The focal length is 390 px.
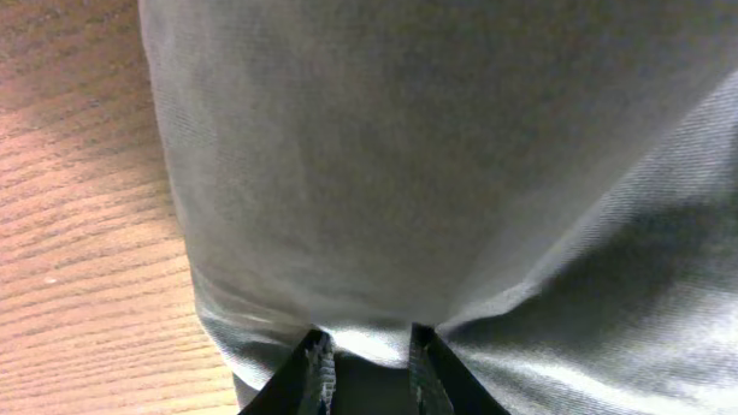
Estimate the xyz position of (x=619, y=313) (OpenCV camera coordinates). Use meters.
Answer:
(0.062, 0.026, 0.095)

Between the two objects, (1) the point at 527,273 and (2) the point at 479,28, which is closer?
(2) the point at 479,28

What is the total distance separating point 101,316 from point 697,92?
15.2 cm

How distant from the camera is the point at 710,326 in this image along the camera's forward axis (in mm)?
93

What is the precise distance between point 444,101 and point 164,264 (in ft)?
0.26

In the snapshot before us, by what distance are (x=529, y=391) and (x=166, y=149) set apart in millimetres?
114

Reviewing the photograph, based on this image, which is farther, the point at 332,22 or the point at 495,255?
the point at 495,255

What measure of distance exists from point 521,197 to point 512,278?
24 mm

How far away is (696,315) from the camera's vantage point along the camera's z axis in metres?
0.09

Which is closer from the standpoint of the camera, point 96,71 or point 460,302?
point 96,71

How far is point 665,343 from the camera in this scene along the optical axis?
9.5 centimetres

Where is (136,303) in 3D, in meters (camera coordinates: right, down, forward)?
(-0.063, 0.026, 0.105)

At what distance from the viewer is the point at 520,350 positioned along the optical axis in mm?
103

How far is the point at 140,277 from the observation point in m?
0.10

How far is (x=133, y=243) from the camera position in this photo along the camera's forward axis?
0.10 m

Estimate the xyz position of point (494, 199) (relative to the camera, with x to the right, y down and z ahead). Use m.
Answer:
(0.027, -0.002, 0.084)

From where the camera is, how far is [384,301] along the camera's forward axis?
0.10m

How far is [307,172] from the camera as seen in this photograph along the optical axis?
82 mm

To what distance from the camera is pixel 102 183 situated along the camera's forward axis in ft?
0.29

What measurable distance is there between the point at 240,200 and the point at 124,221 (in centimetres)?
3.2
